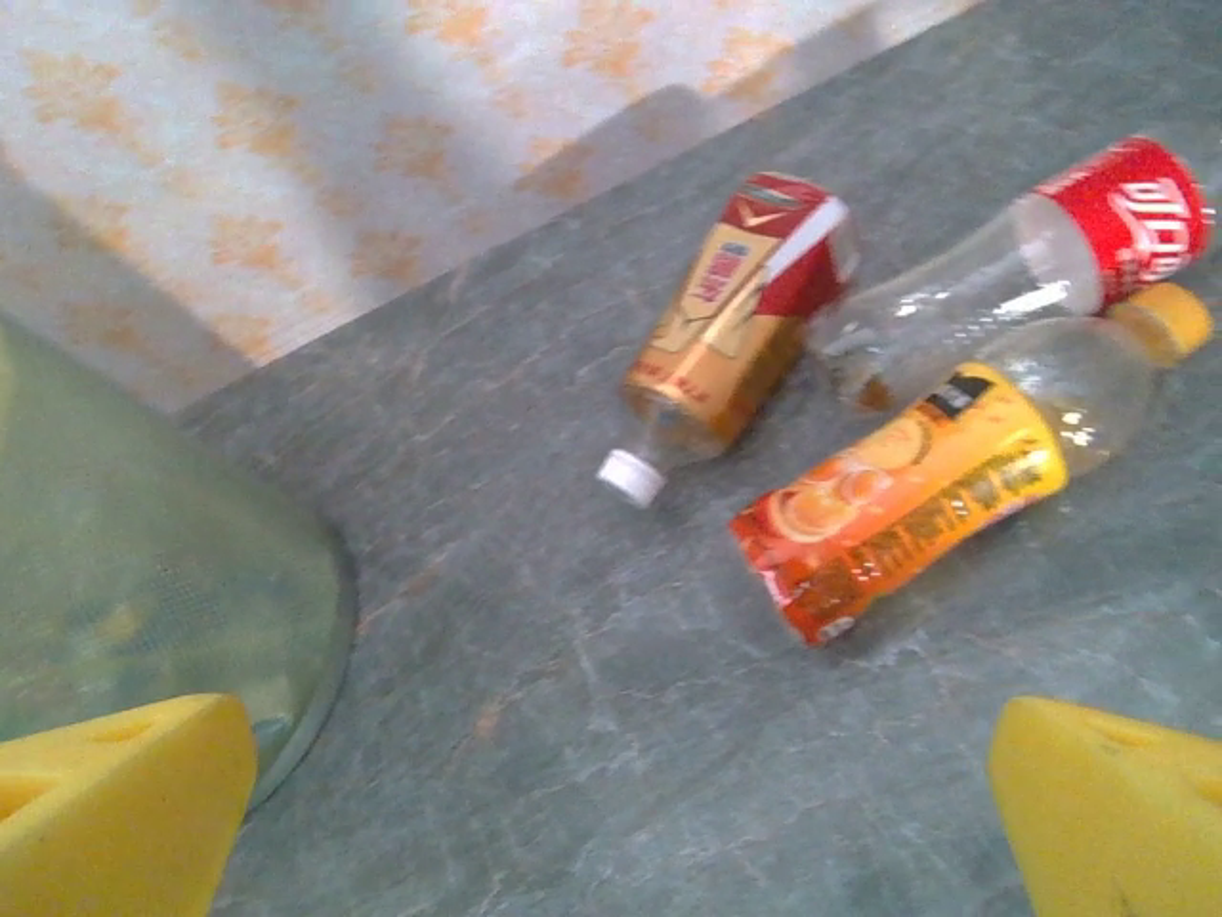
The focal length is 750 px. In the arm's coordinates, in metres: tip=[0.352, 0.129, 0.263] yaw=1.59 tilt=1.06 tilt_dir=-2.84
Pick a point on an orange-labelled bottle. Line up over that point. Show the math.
Orange-labelled bottle: pixel (898, 507)
Going straight down, the gripper lands at: (900, 841)
Gap right in the picture: about 0.027 m
Gap up in the picture: about 0.111 m
Picture right, in the arm's axes = (cos(yaw), sin(yaw)) = (cos(1.59), sin(1.59)) = (-0.019, 1.000)
Picture up, in the arm's axes = (-sin(yaw), cos(yaw)) = (-1.000, -0.019)
Move = gap right * picture right + gap up * picture up = 0.027 * (-0.019, 1.000) + 0.111 * (-1.000, -0.019) = (-0.112, 0.025) m
Goal = tip + move = (0.352, 0.129) + (-0.112, 0.025) = (0.240, 0.154) m
Distance to move = sqrt((-0.112)^2 + 0.025^2) = 0.115 m
Lined up already (within 0.02 m)? 0.115 >= 0.02, so no
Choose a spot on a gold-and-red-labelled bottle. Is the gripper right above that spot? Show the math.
Gold-and-red-labelled bottle: pixel (736, 316)
Going straight down, the gripper lands at: (900, 841)
Gap right in the picture: about -0.027 m
Gap up in the picture: about 0.223 m
Picture right, in the arm's axes = (cos(yaw), sin(yaw)) = (cos(1.59), sin(1.59)) = (-0.019, 1.000)
Picture up, in the arm's axes = (-sin(yaw), cos(yaw)) = (-1.000, -0.019)
Move = gap right * picture right + gap up * picture up = -0.027 * (-0.019, 1.000) + 0.223 * (-1.000, -0.019) = (-0.222, -0.031) m
Goal = tip + move = (0.352, 0.129) + (-0.222, -0.031) = (0.130, 0.098) m
Distance to move = sqrt((-0.222)^2 + (-0.031)^2) = 0.224 m
Lined up (within 0.02 m)? 0.224 >= 0.02, so no
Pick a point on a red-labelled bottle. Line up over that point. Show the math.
Red-labelled bottle: pixel (1032, 256)
Going straight down, the gripper lands at: (900, 841)
Gap right in the picture: about 0.101 m
Gap up in the picture: about 0.216 m
Picture right, in the arm's axes = (cos(yaw), sin(yaw)) = (cos(1.59), sin(1.59)) = (-0.019, 1.000)
Picture up, in the arm's axes = (-sin(yaw), cos(yaw)) = (-1.000, -0.019)
Move = gap right * picture right + gap up * picture up = 0.101 * (-0.019, 1.000) + 0.216 * (-1.000, -0.019) = (-0.218, 0.097) m
Goal = tip + move = (0.352, 0.129) + (-0.218, 0.097) = (0.134, 0.226) m
Distance to move = sqrt((-0.218)^2 + 0.097^2) = 0.239 m
Lined up already (within 0.02 m)? 0.239 >= 0.02, so no
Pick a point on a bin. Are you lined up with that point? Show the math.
Bin: pixel (155, 553)
Going straight down, the gripper lands at: (900, 841)
Gap right in the picture: about -0.279 m
Gap up in the picture: about 0.113 m
Picture right, in the arm's axes = (cos(yaw), sin(yaw)) = (cos(1.59), sin(1.59)) = (-0.019, 1.000)
Picture up, in the arm's axes = (-sin(yaw), cos(yaw)) = (-1.000, -0.019)
Move = gap right * picture right + gap up * picture up = -0.279 * (-0.019, 1.000) + 0.113 * (-1.000, -0.019) = (-0.108, -0.281) m
Goal = tip + move = (0.352, 0.129) + (-0.108, -0.281) = (0.244, -0.152) m
Distance to move = sqrt((-0.108)^2 + (-0.281)^2) = 0.301 m
Lined up (within 0.02 m)? 0.301 >= 0.02, so no
